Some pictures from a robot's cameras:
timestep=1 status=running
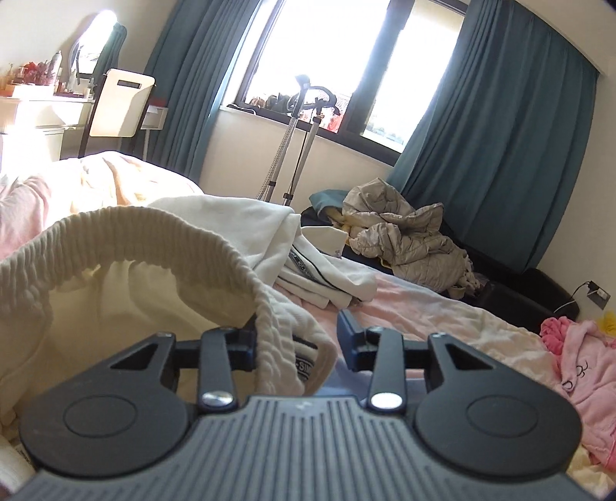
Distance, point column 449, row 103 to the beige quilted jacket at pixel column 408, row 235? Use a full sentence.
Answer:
distance from point column 449, row 103 to the beige quilted jacket at pixel column 408, row 235 is roughly 0.85 meters
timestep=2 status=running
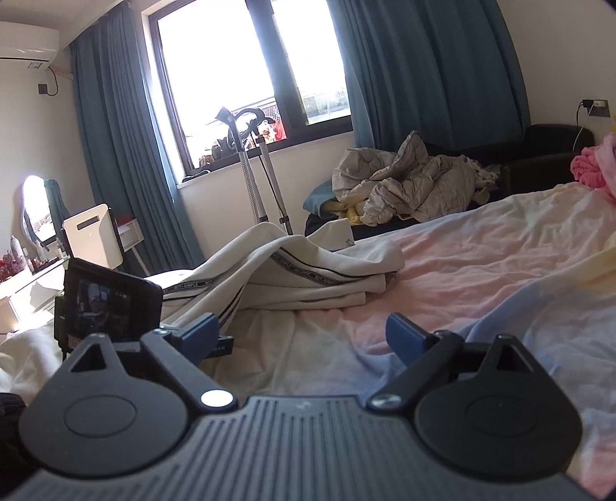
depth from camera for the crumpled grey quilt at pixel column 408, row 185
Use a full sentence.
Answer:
From the viewpoint of this photo, the crumpled grey quilt at pixel column 408, row 185 is 1.09 meters away.
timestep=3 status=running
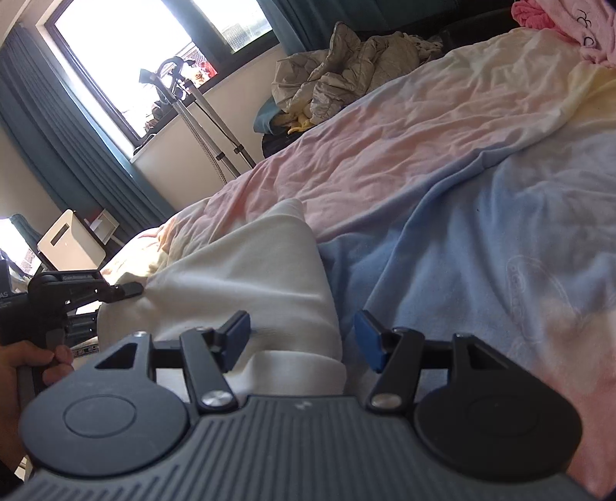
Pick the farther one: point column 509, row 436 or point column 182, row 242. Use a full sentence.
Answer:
Comparing point column 182, row 242 and point column 509, row 436, the more distant object is point column 182, row 242.
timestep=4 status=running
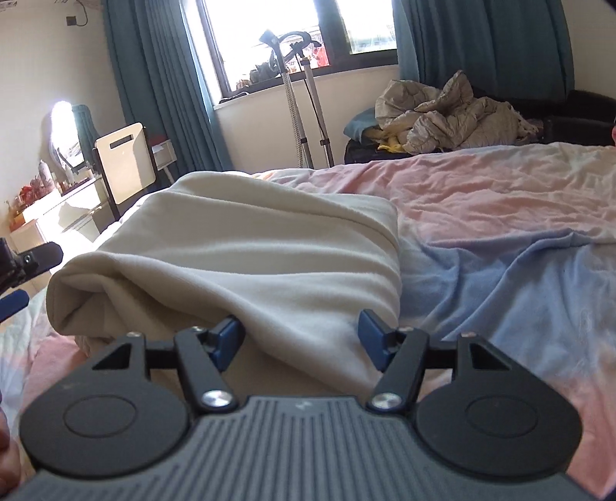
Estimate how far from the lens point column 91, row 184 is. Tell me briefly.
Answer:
Point column 91, row 184 is at a depth of 1.06 meters.
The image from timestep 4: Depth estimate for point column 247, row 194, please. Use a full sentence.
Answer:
The distance from the camera to point column 247, row 194 is 0.26 meters.
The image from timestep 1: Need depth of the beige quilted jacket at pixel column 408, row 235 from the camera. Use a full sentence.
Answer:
The depth at the beige quilted jacket at pixel column 408, row 235 is 1.20 meters.
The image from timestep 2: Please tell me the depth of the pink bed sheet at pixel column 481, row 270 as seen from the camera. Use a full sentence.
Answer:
The depth of the pink bed sheet at pixel column 481, row 270 is 0.38 meters.
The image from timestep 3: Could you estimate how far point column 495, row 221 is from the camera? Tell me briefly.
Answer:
The depth at point column 495, row 221 is 0.17 meters.
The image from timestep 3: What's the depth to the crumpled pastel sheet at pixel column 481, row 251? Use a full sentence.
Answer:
The depth at the crumpled pastel sheet at pixel column 481, row 251 is 0.17 meters.
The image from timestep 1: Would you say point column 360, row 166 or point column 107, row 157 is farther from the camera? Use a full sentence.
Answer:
In terms of distance to the camera, between point column 360, row 166 and point column 107, row 157 the larger belongs to point column 360, row 166.
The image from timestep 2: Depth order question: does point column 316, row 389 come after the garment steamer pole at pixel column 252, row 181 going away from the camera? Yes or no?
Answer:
No
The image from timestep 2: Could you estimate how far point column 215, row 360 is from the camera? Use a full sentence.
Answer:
The camera's distance to point column 215, row 360 comes out to 0.33 meters.
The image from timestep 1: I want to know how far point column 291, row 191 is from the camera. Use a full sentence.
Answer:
Measured from the camera, point column 291, row 191 is 1.36 meters away.
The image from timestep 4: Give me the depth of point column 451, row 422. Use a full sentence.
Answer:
As far as I can tell, point column 451, row 422 is 0.04 meters from the camera.
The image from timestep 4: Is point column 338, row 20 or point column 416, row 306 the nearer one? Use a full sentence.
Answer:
Out of point column 338, row 20 and point column 416, row 306, closest to the camera is point column 416, row 306.
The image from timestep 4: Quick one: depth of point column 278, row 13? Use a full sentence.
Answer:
The distance between the lens and point column 278, row 13 is 1.38 meters.
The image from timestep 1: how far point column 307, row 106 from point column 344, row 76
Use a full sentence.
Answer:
The direct distance between point column 307, row 106 and point column 344, row 76 works out to 0.62 meters.
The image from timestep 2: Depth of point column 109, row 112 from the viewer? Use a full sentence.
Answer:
The distance from the camera to point column 109, row 112 is 1.47 meters.
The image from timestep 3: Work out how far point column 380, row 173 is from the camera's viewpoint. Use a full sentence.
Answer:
Point column 380, row 173 lies at roughly 0.31 meters from the camera.
